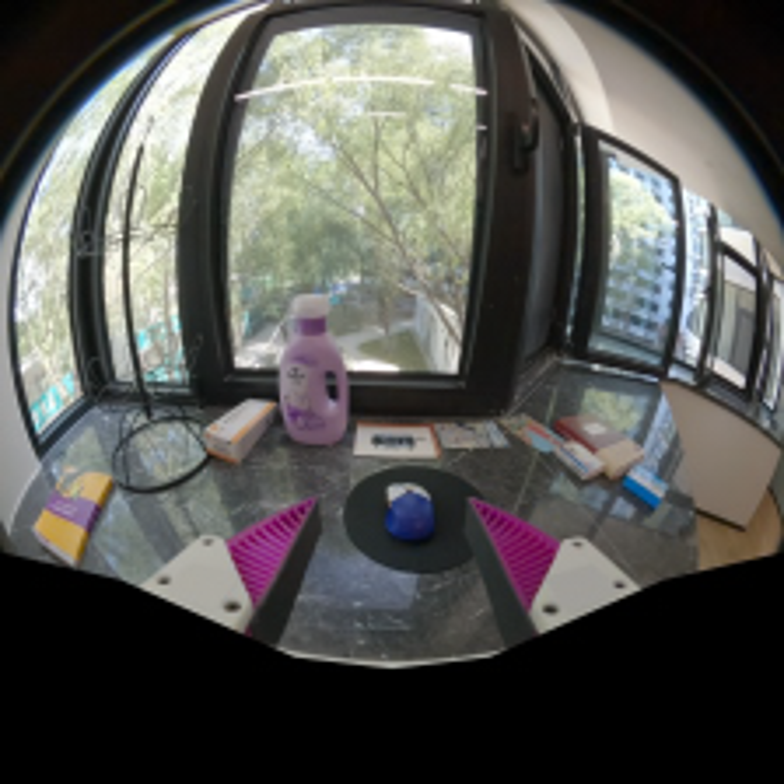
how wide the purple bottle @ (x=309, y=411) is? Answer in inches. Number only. 4.4
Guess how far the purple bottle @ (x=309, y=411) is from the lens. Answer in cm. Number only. 53.2
